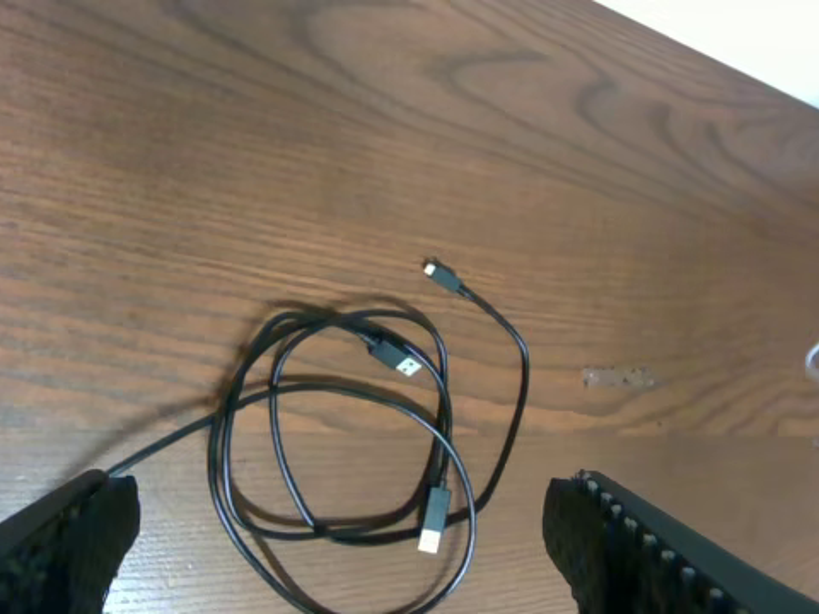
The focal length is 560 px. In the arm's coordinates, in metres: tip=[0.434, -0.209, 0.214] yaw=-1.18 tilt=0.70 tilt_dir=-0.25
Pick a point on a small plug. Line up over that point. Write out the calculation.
Small plug: at (384, 350)
Spot straight below the gripper: (151, 402)
Offset right in the image ≈ 0.135 m
Offset up in the image ≈ 0.030 m
Image right, in the arm's axes = (cos(yaw), sin(yaw)) = (cos(-1.18), sin(-1.18)) = (0.381, -0.925)
Image up, in the arm's axes = (-sin(yaw), cos(yaw)) = (0.925, 0.381)
Move = offset right * image right + offset up * image up = 0.135 * (0.381, -0.925) + 0.030 * (0.925, 0.381) = (0.079, -0.113) m
Goal = tip + move = (0.434, -0.209) + (0.079, -0.113) = (0.513, -0.322) m
Distance to move = sqrt(0.079^2 + (-0.113)^2) = 0.138 m
Lined up to begin with (within 0.02 m)? 0.138 >= 0.02, so no
